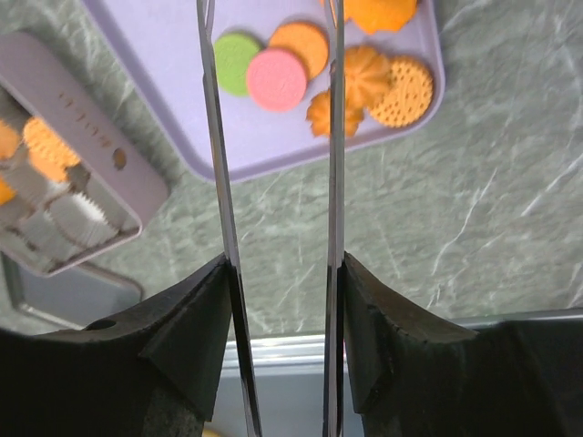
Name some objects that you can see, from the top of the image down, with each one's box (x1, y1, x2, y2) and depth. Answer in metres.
light purple tray: [82, 0, 445, 182]; 0.267 m
orange waffle-textured disc: [269, 22, 329, 80]; 0.243 m
mauve box: [0, 32, 169, 276]; 0.266 m
green round disc: [214, 33, 261, 97]; 0.255 m
orange waffle-textured disc: [344, 46, 391, 108]; 0.239 m
pink round disc: [246, 48, 307, 112]; 0.256 m
orange waffle-textured disc: [370, 56, 433, 127]; 0.252 m
orange waffle-textured disc: [306, 89, 363, 137]; 0.272 m
orange waffle-textured disc: [23, 117, 80, 182]; 0.299 m
gray tray: [0, 254, 143, 329]; 0.512 m

